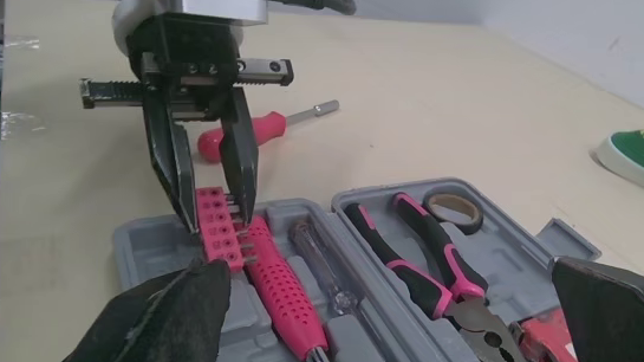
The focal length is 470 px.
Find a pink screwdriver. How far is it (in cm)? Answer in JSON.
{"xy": [270, 125], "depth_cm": 38.1}
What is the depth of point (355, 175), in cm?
36.0
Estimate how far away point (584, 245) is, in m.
0.293
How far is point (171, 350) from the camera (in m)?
0.068
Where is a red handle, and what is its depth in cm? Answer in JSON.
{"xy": [293, 315], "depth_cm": 21.9}
